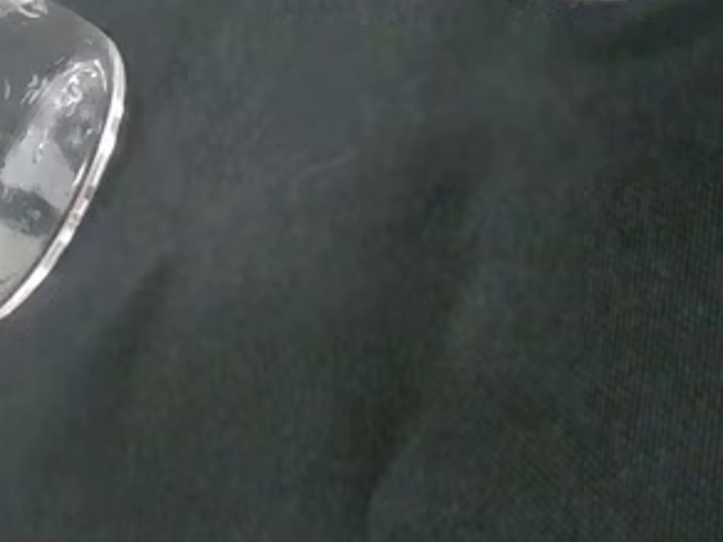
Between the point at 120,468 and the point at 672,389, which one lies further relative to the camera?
the point at 120,468

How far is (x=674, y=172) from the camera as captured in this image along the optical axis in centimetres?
14.8

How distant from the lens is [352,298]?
0.18 m

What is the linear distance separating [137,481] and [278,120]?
56 millimetres

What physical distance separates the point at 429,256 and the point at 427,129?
0.02 m

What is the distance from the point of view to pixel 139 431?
21.2cm

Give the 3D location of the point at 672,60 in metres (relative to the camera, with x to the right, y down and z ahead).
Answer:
(0.031, -0.021, 0.156)

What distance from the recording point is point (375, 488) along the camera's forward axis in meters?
0.16

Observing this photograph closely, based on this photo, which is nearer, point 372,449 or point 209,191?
point 372,449

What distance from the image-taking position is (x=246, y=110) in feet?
0.76

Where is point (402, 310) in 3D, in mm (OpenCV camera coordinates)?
(5, 5, 174)

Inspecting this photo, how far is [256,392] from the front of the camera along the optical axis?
19.2cm

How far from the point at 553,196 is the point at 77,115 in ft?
0.42

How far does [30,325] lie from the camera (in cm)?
26.2

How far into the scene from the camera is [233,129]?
0.760 feet

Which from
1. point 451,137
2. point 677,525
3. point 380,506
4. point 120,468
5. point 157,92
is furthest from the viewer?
point 157,92

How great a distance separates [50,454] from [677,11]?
12.2 centimetres

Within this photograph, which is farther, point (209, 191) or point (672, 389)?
point (209, 191)

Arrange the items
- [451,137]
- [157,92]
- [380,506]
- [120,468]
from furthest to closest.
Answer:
[157,92] > [120,468] > [451,137] > [380,506]

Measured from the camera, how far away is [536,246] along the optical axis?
0.16m

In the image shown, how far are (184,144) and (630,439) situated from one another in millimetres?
124

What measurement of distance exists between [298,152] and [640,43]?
0.06m

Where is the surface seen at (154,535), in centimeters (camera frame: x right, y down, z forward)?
(-2.7, 3.5, 19.6)
